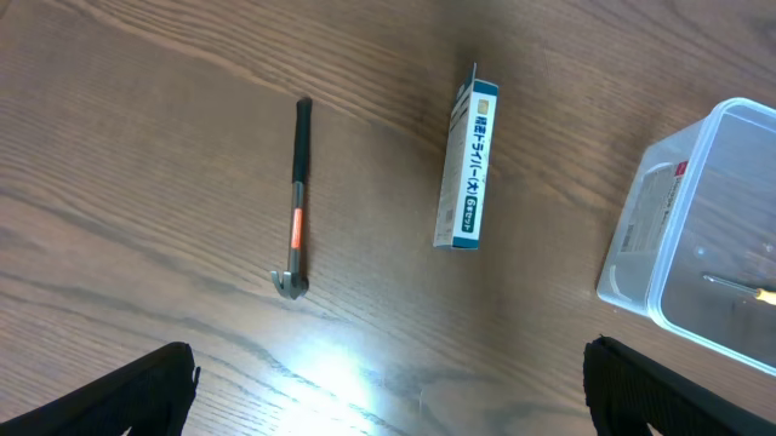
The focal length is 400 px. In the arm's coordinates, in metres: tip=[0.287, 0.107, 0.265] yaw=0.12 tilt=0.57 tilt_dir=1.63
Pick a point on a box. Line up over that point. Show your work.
Box: at (469, 133)
Where the gripper would land: (377, 288)
Gap right in the picture ≈ 0.069 m
Gap up in the picture ≈ 0.125 m
Picture right, in the arm's axes = (cos(yaw), sin(yaw)) = (cos(0.12), sin(0.12)) = (0.993, 0.120)
Picture up, in the arm's axes = (-sin(yaw), cos(yaw)) = (-0.120, 0.993)
Move = gap right × picture right + gap up × picture up = 0.069 × (0.993, 0.120) + 0.125 × (-0.120, 0.993) = (0.054, 0.132) m
Target = tip + move = (0.287, 0.107) + (0.054, 0.132) = (0.341, 0.239) m
Length of the move = √(0.054² + 0.132²) = 0.143 m
Already lined up (within 0.02 m)? 0.143 ≥ 0.02, so no
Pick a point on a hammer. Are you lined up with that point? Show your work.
Hammer: at (292, 285)
Where the gripper would land: (377, 288)
Gap right in the picture ≈ -0.069 m
Gap up in the picture ≈ 0.005 m
Picture right, in the arm's axes = (cos(yaw), sin(yaw)) = (cos(0.12), sin(0.12)) = (0.993, 0.120)
Picture up, in the arm's axes = (-sin(yaw), cos(yaw)) = (-0.120, 0.993)
Move = gap right × picture right + gap up × picture up = -0.069 × (0.993, 0.120) + 0.005 × (-0.120, 0.993) = (-0.069, -0.003) m
Target = tip + move = (0.287, 0.107) + (-0.069, -0.003) = (0.218, 0.104) m
Length of the move = √((-0.069)² + (-0.003)²) = 0.069 m
Lined up (within 0.02 m)? 0.069 ≥ 0.02, so no
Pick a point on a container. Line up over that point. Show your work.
Container: at (696, 228)
Where the gripper would land: (377, 288)
Gap right in the picture ≈ 0.314 m
Gap up in the picture ≈ 0.060 m
Picture right, in the arm's axes = (cos(yaw), sin(yaw)) = (cos(0.12), sin(0.12)) = (0.993, 0.120)
Picture up, in the arm's axes = (-sin(yaw), cos(yaw)) = (-0.120, 0.993)
Move = gap right × picture right + gap up × picture up = 0.314 × (0.993, 0.120) + 0.060 × (-0.120, 0.993) = (0.305, 0.097) m
Target = tip + move = (0.287, 0.107) + (0.305, 0.097) = (0.592, 0.204) m
Length of the move = √(0.305² + 0.097²) = 0.320 m
Already lined up (within 0.02 m)? 0.320 ≥ 0.02, so no
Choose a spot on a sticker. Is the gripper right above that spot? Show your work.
Sticker: at (661, 183)
Where the gripper would land: (377, 288)
Gap right in the picture ≈ 0.243 m
Gap up in the picture ≈ 0.094 m
Picture right, in the arm's axes = (cos(yaw), sin(yaw)) = (cos(0.12), sin(0.12)) = (0.993, 0.120)
Picture up, in the arm's axes = (-sin(yaw), cos(yaw)) = (-0.120, 0.993)
Move = gap right × picture right + gap up × picture up = 0.243 × (0.993, 0.120) + 0.094 × (-0.120, 0.993) = (0.230, 0.123) m
Target = tip + move = (0.287, 0.107) + (0.230, 0.123) = (0.517, 0.230) m
Length of the move = √(0.230² + 0.123²) = 0.261 m
Lined up (within 0.02 m)? 0.261 ≥ 0.02, so no
